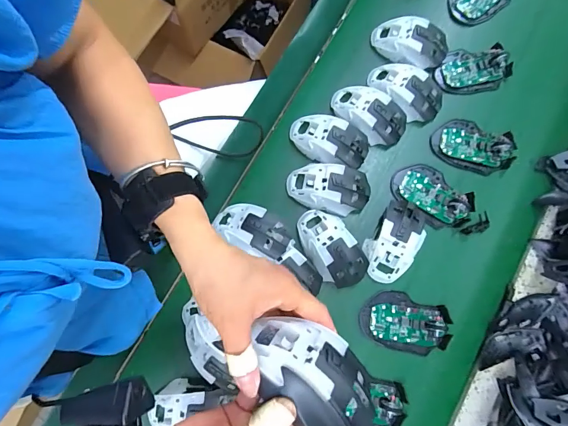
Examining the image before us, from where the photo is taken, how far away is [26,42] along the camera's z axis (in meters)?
0.163

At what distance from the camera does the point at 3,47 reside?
0.519 ft

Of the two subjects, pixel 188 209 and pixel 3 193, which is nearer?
pixel 3 193

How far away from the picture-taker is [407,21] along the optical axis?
55.9cm

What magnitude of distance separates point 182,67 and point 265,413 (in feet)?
4.183

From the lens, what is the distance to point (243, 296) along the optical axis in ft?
0.875

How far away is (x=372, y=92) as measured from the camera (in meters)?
0.541

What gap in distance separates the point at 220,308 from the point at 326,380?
0.093 meters

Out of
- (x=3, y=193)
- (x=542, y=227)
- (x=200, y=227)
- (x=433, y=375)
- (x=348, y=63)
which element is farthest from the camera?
(x=348, y=63)

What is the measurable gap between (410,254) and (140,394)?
1.168 ft

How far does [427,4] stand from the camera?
599mm

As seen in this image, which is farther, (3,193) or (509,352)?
(509,352)

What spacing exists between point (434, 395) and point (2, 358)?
18.23 inches

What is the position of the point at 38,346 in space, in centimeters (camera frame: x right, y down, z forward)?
(-14.7, 8.0, 22.2)

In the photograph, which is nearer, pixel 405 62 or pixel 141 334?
pixel 141 334

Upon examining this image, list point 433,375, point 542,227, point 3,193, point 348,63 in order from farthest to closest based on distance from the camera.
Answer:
point 348,63 → point 542,227 → point 433,375 → point 3,193

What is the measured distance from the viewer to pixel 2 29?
151mm

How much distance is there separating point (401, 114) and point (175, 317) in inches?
16.90

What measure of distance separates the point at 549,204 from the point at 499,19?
0.313 meters

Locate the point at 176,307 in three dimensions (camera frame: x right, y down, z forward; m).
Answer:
(-0.146, 0.128, 0.502)

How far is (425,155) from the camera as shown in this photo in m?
0.551

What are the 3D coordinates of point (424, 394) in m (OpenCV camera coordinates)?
(0.178, 0.229, 0.470)

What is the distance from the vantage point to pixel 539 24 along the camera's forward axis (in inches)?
24.37
